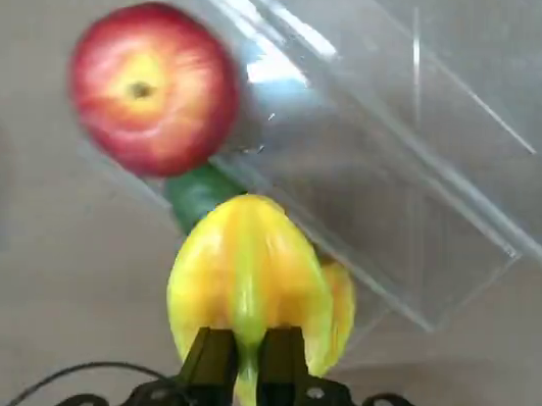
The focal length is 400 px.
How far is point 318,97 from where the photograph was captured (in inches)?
12.67

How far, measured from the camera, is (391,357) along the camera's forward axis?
0.382 meters

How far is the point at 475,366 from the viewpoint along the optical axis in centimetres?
37.9

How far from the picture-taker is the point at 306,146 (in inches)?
13.10

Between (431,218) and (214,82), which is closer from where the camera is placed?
(214,82)

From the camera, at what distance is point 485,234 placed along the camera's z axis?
34.3 cm

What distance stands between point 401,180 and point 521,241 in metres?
0.123

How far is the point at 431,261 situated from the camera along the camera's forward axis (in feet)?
1.157

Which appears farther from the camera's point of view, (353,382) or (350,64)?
(353,382)

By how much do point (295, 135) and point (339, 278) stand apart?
0.407ft

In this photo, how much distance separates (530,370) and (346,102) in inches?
12.61

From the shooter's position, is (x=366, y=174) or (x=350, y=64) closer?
(x=350, y=64)

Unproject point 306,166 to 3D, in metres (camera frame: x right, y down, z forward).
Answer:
(0.030, -0.030, 0.337)

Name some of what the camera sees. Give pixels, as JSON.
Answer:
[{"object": "yellow star fruit", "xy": [247, 281]}]

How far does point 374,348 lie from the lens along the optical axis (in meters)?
0.381

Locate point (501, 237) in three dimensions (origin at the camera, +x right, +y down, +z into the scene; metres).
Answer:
(0.204, 0.030, 0.343)

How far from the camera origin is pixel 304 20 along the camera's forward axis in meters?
0.308

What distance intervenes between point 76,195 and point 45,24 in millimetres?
140
